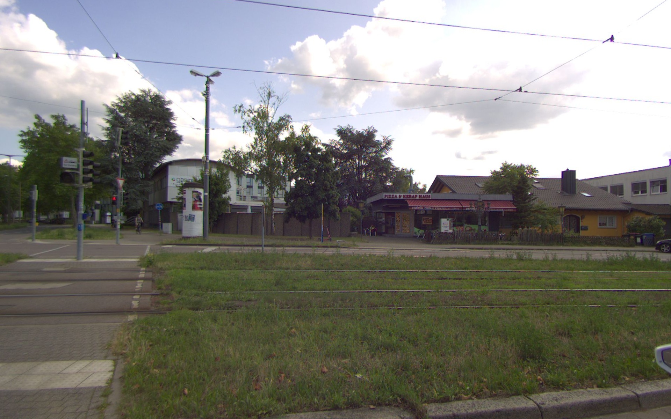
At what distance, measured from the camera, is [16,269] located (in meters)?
9.02

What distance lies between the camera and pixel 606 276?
9445 millimetres

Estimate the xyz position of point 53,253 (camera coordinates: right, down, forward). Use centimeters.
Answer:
(-1031, 145, 1249)

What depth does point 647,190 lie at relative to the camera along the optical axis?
1692 inches

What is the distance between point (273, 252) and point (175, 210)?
36681mm

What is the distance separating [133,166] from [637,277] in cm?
4826

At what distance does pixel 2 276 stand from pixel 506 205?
1252 inches

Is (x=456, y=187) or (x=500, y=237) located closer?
(x=500, y=237)

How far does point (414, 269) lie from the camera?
1034 cm

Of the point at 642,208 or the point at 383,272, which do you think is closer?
the point at 383,272

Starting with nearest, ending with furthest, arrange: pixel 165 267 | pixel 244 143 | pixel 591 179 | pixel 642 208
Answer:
pixel 165 267
pixel 244 143
pixel 642 208
pixel 591 179

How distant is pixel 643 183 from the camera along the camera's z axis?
143ft

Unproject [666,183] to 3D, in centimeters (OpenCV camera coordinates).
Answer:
(3877, -329, 4061)

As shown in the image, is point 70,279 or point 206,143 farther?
point 206,143

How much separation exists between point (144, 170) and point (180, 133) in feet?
22.5

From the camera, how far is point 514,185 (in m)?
31.5

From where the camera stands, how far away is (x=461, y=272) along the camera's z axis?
9.81m

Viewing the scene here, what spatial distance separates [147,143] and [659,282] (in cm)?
4818

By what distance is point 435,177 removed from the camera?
4424 centimetres

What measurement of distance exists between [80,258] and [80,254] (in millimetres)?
740

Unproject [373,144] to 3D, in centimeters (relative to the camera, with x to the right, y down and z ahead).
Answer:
(605, -1123, 5928)

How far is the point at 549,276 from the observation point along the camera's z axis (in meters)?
9.36

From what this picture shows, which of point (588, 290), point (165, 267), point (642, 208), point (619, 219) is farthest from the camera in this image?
point (619, 219)
